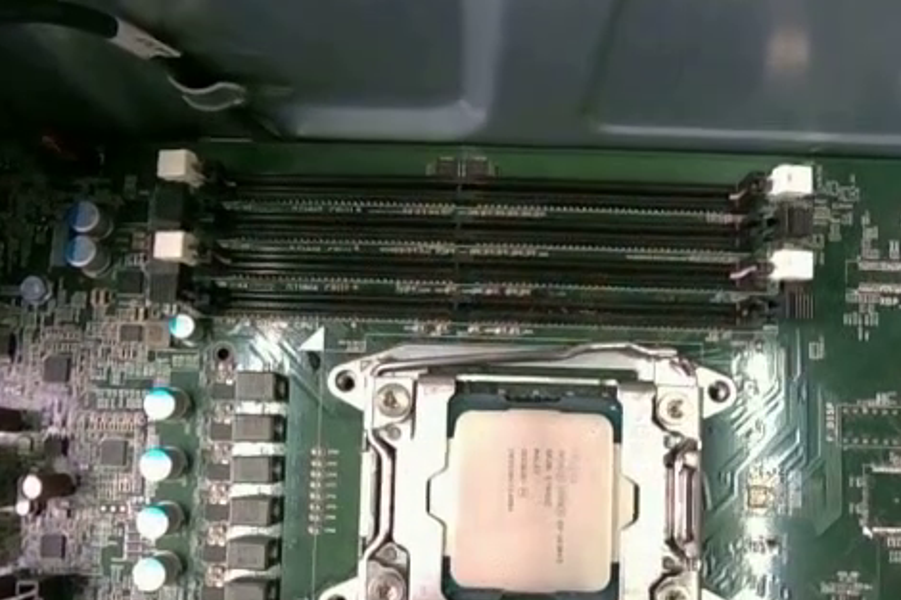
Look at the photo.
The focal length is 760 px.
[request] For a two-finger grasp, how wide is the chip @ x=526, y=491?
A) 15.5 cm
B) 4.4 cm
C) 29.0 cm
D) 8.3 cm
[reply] B
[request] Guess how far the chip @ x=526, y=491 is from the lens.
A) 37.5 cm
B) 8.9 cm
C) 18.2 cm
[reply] C
